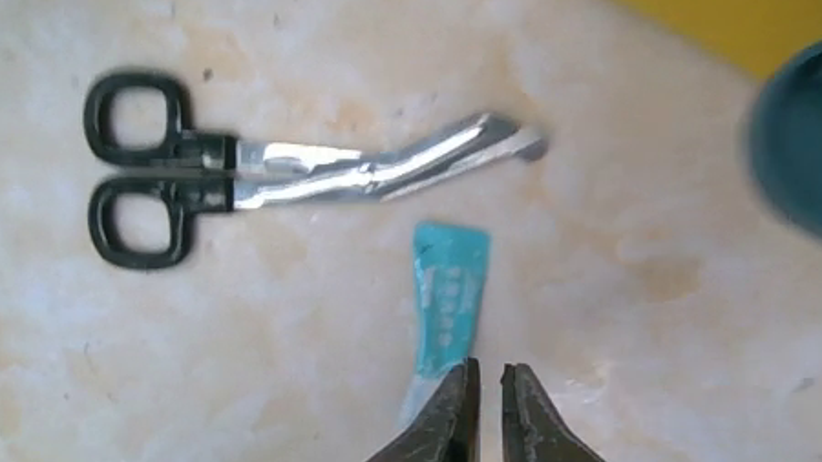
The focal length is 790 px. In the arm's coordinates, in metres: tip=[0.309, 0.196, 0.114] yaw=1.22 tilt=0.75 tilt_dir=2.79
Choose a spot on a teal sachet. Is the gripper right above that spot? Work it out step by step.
Teal sachet: at (444, 294)
Where the gripper would land: (496, 296)
Gap right in the image ≈ -0.016 m
Gap up in the image ≈ 0.001 m
Image right, in the arm's axes = (cos(yaw), sin(yaw)) = (cos(1.22), sin(1.22)) = (0.344, 0.939)
Image up, in the arm's axes = (-sin(yaw), cos(yaw)) = (-0.939, 0.344)
Move = gap right * image right + gap up * image up = -0.016 * (0.344, 0.939) + 0.001 * (-0.939, 0.344) = (-0.006, -0.015) m
Goal = tip + move = (0.309, 0.196) + (-0.006, -0.015) = (0.303, 0.181) m
Length of the move = sqrt((-0.006)^2 + (-0.015)^2) = 0.016 m
Lined up (within 0.02 m)? 0.016 < 0.02, so yes
